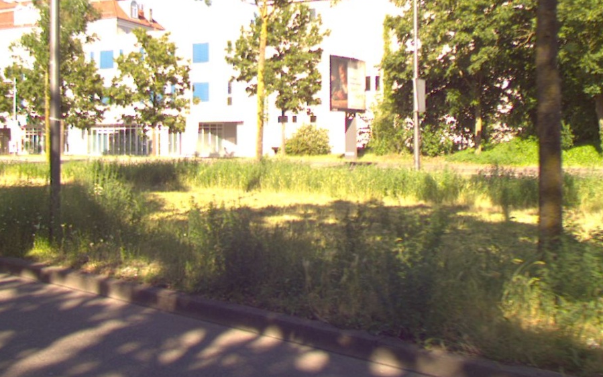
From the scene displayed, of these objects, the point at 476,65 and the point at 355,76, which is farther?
the point at 355,76

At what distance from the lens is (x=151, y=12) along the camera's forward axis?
7200 centimetres

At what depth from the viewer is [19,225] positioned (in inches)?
315

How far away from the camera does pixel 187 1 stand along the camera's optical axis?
19.5 m

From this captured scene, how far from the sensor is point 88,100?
49.1m

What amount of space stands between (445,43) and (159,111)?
68.4ft

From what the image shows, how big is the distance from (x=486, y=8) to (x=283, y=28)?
13.4 meters

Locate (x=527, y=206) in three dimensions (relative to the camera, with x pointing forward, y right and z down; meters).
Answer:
(12.92, 4.17, 0.29)

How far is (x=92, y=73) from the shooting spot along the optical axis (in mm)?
48913

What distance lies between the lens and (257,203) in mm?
14516

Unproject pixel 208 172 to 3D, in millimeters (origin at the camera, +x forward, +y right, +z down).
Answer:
(17776, -2486, -414)

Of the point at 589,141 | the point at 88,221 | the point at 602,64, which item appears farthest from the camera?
the point at 589,141

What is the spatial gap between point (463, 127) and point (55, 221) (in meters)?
28.4

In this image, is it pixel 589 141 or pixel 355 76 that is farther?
pixel 355 76

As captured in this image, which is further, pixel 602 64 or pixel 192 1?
pixel 602 64

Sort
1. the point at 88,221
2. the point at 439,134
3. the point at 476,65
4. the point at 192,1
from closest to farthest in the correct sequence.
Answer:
the point at 88,221, the point at 192,1, the point at 476,65, the point at 439,134

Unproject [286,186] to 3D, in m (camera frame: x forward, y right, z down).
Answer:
(16.45, -0.41, -0.07)

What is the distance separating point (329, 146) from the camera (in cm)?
5429

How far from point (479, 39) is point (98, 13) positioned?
16153 millimetres

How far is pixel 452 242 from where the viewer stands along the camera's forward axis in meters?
8.75

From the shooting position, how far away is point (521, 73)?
3137 centimetres

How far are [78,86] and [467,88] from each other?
28.1 meters

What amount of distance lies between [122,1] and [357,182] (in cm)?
6324
